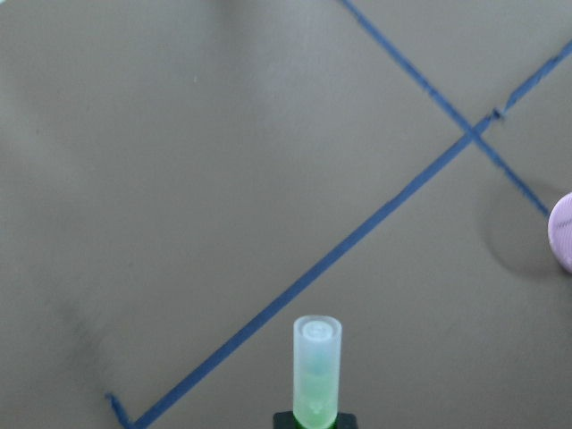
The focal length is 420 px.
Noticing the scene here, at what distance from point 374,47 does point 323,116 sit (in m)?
0.084

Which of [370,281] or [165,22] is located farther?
[165,22]

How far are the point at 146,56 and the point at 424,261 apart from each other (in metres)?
0.310

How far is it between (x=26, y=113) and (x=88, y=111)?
0.176 feet

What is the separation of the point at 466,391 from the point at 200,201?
0.277 m

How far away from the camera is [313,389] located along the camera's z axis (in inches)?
5.64

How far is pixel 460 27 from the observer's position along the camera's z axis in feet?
1.302

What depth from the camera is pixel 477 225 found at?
36.9 cm

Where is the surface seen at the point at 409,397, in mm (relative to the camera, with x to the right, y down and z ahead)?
(102, 149, 344)

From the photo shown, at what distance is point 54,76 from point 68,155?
0.076 m

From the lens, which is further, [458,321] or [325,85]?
[325,85]

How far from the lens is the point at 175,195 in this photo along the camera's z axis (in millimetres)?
361

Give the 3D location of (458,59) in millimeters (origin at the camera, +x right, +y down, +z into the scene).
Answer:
(163, -149, 392)

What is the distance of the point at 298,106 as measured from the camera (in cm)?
37.8

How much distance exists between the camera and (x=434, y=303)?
0.358 metres

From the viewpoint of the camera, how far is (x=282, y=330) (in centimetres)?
34.8

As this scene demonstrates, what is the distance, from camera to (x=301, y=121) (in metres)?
0.377

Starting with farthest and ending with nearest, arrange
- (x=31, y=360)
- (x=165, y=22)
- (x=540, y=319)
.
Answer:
(x=165, y=22) → (x=540, y=319) → (x=31, y=360)

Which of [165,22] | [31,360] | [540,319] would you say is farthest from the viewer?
[165,22]

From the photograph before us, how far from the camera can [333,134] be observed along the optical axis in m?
0.376

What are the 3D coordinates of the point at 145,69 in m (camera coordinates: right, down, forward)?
(-0.128, -0.134, 0.377)

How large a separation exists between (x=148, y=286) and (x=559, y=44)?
17.49 inches
